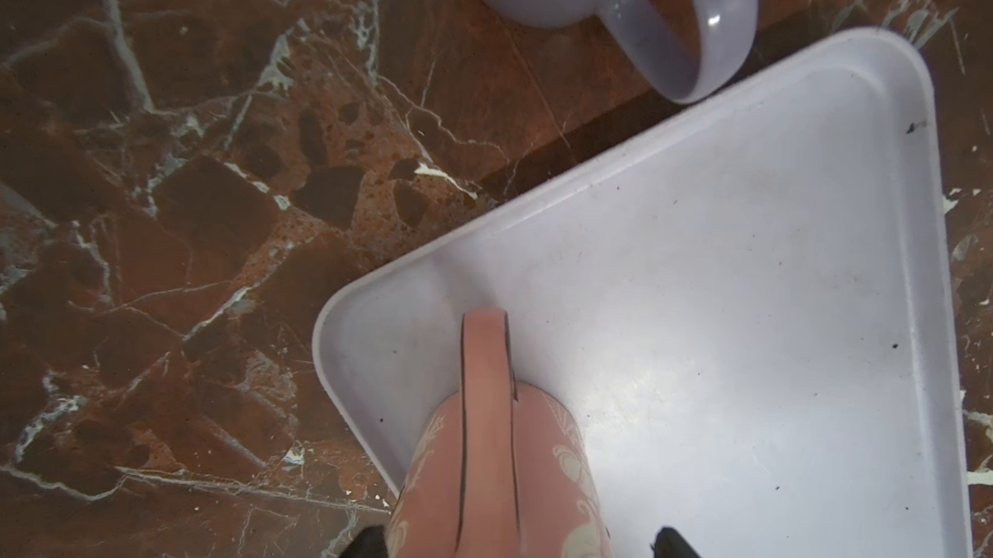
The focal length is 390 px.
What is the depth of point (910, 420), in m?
0.21
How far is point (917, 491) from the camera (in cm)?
22.1
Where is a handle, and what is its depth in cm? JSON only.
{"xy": [735, 14], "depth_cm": 9.0}
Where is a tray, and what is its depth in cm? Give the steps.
Position in the image: (716, 278)
Endpoints: (336, 404), (954, 348)
Span in pixels = √((954 − 336)² + (404 − 348)²) = 621 px
Actual span ≈ 28.8 cm
Depth = focal length × actual span / span in pixels = 390 × 28.8 / 621 = 18.1 cm
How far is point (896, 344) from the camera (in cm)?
19.2
